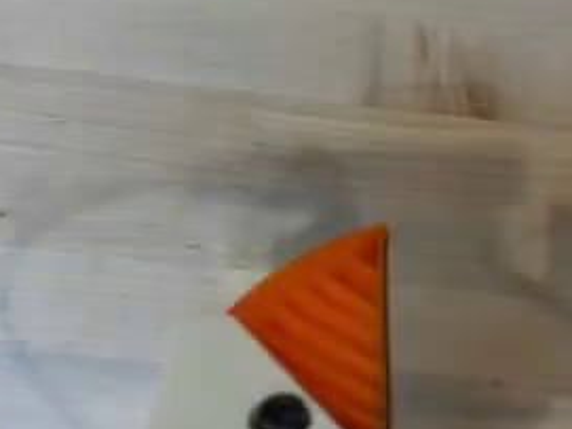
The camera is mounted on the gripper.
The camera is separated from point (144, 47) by 9.6 inches.
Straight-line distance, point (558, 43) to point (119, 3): 5.4 inches.
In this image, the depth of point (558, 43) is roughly 9.3 inches.
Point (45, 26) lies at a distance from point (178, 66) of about 1.6 inches.
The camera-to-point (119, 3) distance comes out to 9.7 inches.
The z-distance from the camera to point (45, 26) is 9.7 inches.
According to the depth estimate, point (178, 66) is 9.6 inches from the camera.
